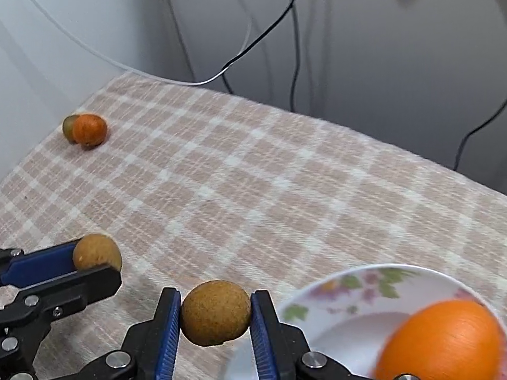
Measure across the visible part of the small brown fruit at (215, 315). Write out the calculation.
True size ≈ 2.4 cm
Endpoints: (215, 279), (215, 345)
Size in the image = 345 - 279 = 66 px
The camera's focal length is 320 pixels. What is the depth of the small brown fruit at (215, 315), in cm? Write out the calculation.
Depth = focal length × true size / size in the image = 320 × 2.4 / 66 = 11.6 cm
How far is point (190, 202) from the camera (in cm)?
25.7
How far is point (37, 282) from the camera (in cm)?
15.9
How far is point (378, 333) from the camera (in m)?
0.16
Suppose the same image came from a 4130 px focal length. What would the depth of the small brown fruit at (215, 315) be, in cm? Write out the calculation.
Depth = focal length × true size / size in the image = 4130 × 2.4 / 66 = 150.2 cm
